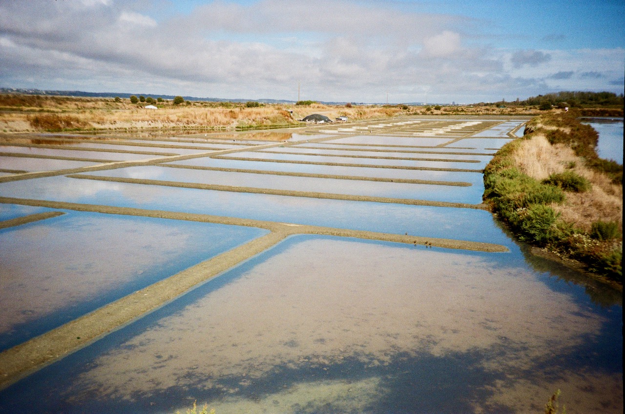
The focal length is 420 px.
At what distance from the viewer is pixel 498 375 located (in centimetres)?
376

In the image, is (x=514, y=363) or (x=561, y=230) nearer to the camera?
(x=514, y=363)

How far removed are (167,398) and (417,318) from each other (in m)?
2.73

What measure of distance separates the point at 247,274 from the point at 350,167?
433 inches

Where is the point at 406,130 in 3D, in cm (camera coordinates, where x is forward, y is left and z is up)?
(3800, -854, 688)

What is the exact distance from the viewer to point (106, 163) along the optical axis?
1558 cm

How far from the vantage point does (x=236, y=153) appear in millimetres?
20000

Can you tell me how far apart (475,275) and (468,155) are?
628 inches

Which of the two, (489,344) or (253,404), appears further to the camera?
(489,344)

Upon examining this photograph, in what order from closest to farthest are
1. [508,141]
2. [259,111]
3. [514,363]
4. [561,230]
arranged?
1. [514,363]
2. [561,230]
3. [508,141]
4. [259,111]

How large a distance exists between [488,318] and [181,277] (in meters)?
3.91

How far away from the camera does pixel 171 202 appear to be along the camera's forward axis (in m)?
10.1

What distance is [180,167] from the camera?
15.3m

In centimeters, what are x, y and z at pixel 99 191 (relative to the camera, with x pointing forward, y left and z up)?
(1116, 565, 41)

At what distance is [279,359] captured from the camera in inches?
154

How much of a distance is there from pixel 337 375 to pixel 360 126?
43.3 metres

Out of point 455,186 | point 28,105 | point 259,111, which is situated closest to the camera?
point 455,186

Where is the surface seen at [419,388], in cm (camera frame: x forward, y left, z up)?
(352, -90, -153)

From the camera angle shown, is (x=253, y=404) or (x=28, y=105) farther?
(x=28, y=105)

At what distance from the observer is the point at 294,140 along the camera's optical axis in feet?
90.7

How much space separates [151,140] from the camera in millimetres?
25766

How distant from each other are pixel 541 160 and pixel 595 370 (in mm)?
11933

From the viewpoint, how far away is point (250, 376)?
3.65 metres
